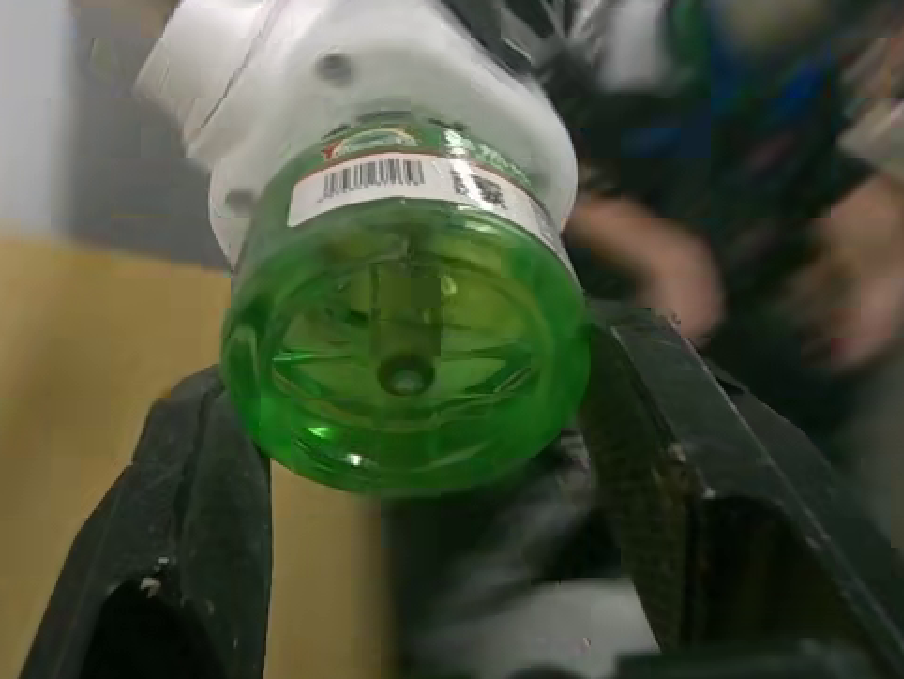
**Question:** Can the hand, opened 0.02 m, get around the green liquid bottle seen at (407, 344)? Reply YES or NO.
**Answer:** NO

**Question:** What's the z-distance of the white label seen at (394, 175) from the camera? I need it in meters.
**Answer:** 0.09

